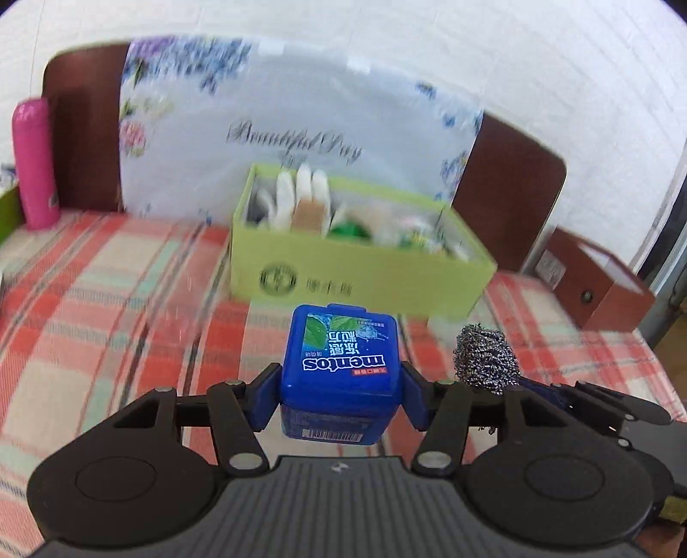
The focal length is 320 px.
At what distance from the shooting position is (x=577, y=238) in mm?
534

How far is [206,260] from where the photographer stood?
0.343 meters

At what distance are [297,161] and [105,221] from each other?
285 millimetres

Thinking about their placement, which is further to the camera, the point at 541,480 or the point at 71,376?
the point at 71,376

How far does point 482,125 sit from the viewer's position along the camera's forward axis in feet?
1.220

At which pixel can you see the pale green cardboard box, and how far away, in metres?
(356, 257), 0.290 metres

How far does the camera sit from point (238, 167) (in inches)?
14.81

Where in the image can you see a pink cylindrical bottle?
(34, 163)

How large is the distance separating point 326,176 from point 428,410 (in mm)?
357

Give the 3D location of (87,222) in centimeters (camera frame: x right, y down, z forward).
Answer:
(-35.7, -9.6, 34.1)

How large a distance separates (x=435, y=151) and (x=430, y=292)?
20.4 cm

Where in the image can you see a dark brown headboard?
(510, 180)

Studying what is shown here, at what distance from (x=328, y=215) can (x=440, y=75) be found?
252 millimetres

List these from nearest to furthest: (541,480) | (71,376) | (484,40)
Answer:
(541,480) < (71,376) < (484,40)

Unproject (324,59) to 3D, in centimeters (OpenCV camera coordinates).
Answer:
(-1.7, -27.3, 30.5)

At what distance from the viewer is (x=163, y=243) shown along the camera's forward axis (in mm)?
349

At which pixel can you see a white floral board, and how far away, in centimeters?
(279, 128), 35.3 centimeters

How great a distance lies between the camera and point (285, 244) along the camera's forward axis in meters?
0.273

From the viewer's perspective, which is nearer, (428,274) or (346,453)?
(346,453)

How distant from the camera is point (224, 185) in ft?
1.276

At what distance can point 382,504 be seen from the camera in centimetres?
4.8
